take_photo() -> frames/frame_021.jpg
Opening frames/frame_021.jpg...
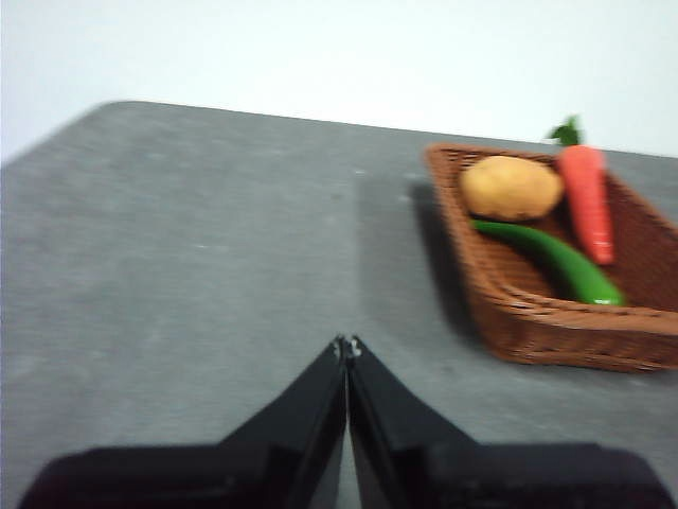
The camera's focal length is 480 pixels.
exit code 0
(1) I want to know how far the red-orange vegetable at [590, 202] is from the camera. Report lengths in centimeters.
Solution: About 44.9 centimetres.
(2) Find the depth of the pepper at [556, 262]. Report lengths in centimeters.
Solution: 37.6 centimetres.
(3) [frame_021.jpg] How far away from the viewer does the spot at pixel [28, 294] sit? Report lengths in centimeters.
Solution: Looks like 32.1 centimetres.
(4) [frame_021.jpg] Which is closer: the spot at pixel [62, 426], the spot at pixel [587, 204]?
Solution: It looks like the spot at pixel [62, 426] is nearer.
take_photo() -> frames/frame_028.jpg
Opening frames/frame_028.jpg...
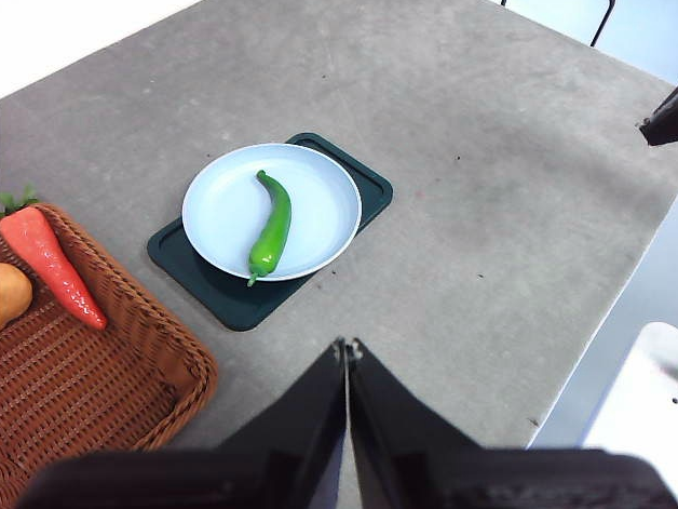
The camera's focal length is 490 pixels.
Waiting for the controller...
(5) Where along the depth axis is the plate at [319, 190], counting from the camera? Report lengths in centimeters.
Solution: Maybe 61.1 centimetres.
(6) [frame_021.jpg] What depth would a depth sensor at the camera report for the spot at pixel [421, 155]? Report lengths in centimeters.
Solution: About 66.7 centimetres from the camera.
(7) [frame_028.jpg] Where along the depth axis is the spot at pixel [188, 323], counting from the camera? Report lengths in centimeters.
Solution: Approximately 50.5 centimetres.
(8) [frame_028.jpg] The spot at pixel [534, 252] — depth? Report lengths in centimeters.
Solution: It's 57.3 centimetres away.
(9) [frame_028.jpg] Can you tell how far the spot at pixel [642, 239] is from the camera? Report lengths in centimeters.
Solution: Roughly 59.0 centimetres from the viewpoint.
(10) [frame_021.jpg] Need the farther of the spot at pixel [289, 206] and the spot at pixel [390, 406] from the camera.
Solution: The spot at pixel [289, 206], by depth.
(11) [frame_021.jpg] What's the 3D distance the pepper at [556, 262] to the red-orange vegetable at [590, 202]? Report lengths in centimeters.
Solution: It's about 11.1 centimetres.
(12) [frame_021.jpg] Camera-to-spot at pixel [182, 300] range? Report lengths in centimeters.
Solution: I'd estimate 33.5 centimetres.
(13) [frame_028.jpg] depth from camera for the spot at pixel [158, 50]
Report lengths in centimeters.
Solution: It's roughly 76.6 centimetres from the lens.
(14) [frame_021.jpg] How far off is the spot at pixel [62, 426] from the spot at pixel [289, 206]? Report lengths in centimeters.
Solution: Around 28.6 centimetres.
